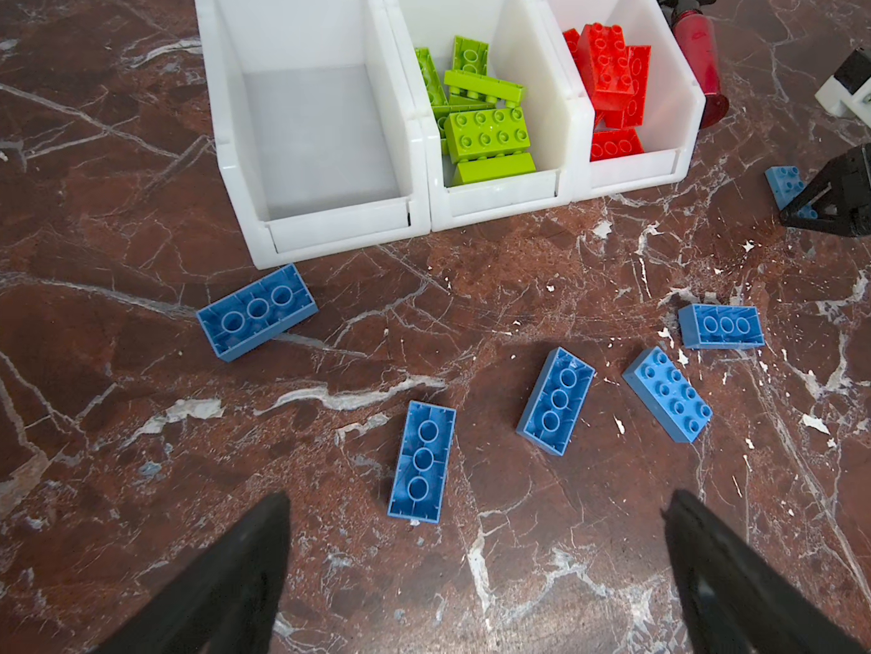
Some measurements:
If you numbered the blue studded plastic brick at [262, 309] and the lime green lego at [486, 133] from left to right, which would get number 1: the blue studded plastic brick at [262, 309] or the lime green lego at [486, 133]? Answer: The blue studded plastic brick.
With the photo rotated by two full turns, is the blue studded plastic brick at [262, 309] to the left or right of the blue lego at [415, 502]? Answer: Left.
